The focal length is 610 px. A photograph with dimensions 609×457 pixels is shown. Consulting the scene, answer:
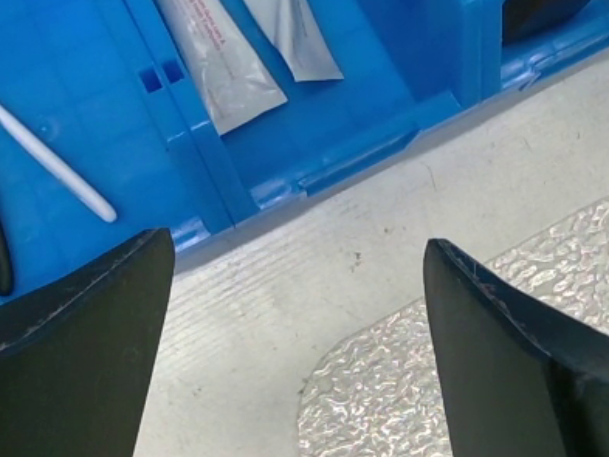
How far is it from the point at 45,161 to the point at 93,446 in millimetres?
279

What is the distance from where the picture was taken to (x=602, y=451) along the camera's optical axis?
0.192 ft

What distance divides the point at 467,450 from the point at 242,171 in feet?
0.904

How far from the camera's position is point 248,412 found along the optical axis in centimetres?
35.3

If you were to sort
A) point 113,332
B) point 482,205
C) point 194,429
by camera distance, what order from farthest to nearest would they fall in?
point 482,205
point 194,429
point 113,332

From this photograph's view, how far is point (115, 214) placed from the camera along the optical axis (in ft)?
1.148

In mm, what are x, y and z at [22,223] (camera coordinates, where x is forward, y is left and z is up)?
(355, 163, 3)

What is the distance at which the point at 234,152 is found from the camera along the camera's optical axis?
1.209ft

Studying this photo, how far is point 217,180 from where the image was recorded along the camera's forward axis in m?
0.283

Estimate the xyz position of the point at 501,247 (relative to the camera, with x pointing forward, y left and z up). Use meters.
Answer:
(0.374, -0.121, -0.011)

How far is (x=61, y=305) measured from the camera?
9.8cm

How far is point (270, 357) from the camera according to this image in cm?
35.8

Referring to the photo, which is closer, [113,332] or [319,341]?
[113,332]

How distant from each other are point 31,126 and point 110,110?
4.7 cm

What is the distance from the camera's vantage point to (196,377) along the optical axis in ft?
1.161

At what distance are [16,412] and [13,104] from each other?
33.2 cm

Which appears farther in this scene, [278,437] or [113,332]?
[278,437]

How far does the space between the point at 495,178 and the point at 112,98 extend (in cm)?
24.2

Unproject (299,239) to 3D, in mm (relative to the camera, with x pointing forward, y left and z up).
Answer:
(368, 3, -6)

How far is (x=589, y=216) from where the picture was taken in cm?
38.0

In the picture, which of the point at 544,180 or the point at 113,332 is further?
the point at 544,180

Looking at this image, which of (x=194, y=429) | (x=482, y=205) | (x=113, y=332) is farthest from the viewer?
(x=482, y=205)

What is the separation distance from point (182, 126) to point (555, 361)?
21.1cm
